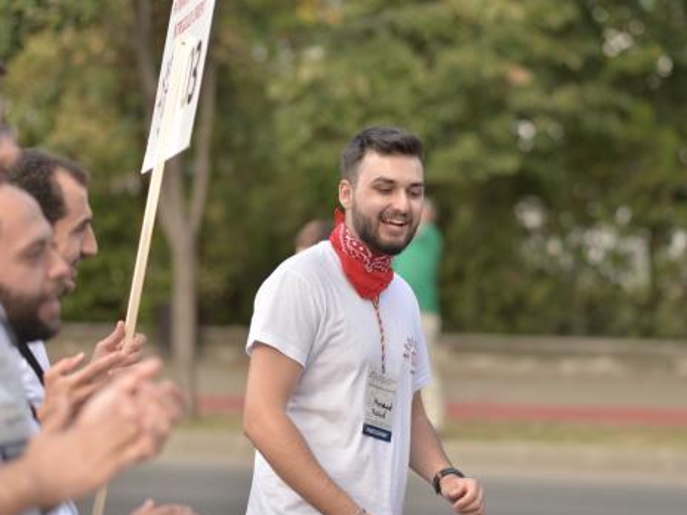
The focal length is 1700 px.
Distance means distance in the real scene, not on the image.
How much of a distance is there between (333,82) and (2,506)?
14.0 meters

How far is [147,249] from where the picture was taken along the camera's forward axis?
13.9 ft

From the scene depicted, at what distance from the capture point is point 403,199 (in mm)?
4434

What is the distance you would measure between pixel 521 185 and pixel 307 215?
2602 mm

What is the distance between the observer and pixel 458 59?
16804 millimetres

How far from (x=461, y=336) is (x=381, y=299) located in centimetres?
1553

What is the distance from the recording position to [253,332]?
13.9 feet

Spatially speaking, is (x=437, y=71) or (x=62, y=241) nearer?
(x=62, y=241)

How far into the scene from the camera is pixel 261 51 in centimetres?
1789

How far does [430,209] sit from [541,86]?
496cm

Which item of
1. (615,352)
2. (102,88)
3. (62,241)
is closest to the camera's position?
(62,241)

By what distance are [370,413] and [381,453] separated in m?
0.11

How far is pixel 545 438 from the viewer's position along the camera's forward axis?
1396 cm

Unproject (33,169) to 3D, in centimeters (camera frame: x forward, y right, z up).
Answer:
(390, -71, 20)

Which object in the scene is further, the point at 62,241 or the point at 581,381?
the point at 581,381

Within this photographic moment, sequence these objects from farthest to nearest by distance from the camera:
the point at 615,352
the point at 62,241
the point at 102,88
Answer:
the point at 615,352 → the point at 102,88 → the point at 62,241

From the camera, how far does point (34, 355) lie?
11.9 feet

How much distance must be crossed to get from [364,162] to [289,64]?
1329 centimetres

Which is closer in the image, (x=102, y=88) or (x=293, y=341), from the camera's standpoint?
(x=293, y=341)

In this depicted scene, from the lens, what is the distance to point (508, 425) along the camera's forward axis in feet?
49.3

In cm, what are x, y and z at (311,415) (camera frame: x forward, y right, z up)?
(430, -8, -40)

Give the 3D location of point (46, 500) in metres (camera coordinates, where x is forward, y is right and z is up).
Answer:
(2.39, -0.41, -0.34)

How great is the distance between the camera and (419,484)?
39.7ft
